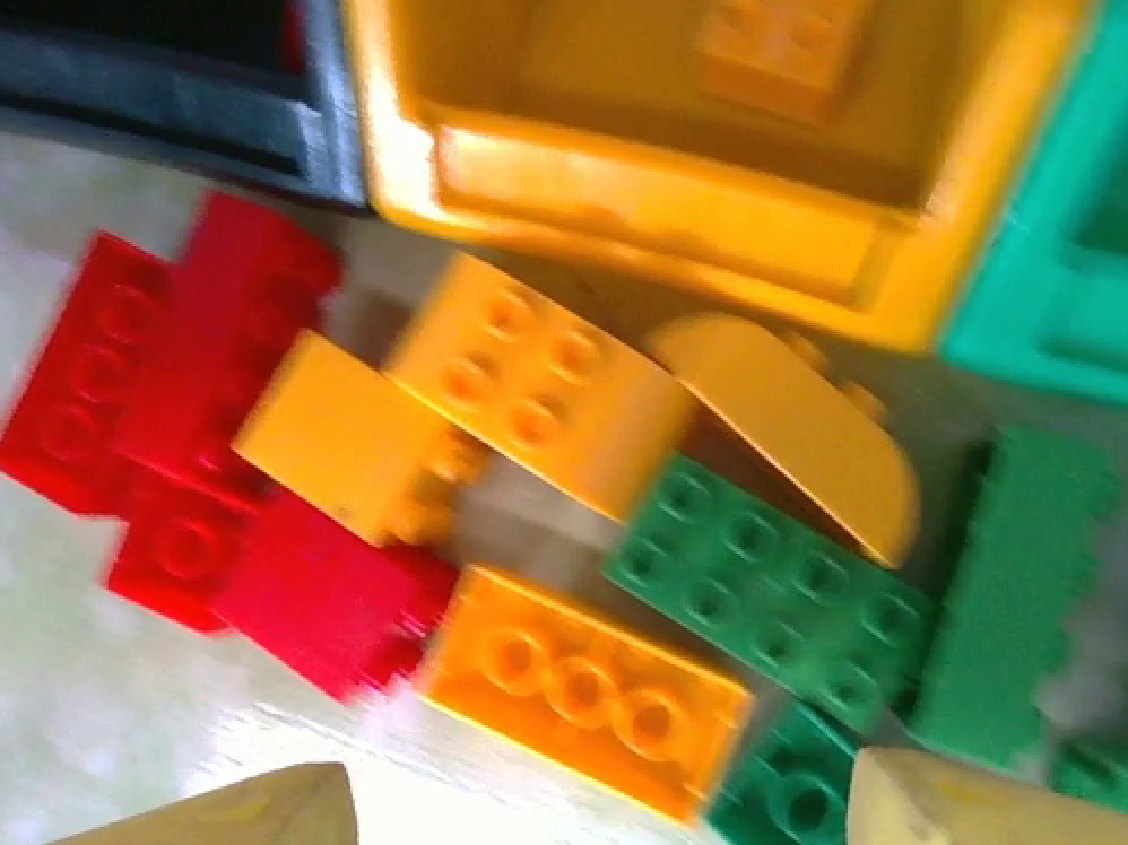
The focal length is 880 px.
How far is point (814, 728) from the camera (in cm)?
17.8
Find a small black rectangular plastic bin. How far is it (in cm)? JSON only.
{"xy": [39, 39], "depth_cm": 19.5}
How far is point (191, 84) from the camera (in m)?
0.190
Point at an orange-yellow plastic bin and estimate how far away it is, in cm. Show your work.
Location: (846, 220)
Opposite edges: (365, 129), (1036, 129)
Apparent span = 1036 − 365 = 671 px
Actual span ≈ 12.3 cm
Distance = focal length × actual span / apparent span = 880 × 12.3 / 671 = 16.1 cm
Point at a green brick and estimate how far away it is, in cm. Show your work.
Location: (828, 622)
Opposite edges: (642, 509), (911, 676)
Apparent span = √((911 − 642)² + (676 − 509)²) = 317 px
Actual span ≈ 6.4 cm
Distance = focal length × actual span / apparent span = 880 × 6.4 / 317 = 17.8 cm
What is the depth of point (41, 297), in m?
0.241
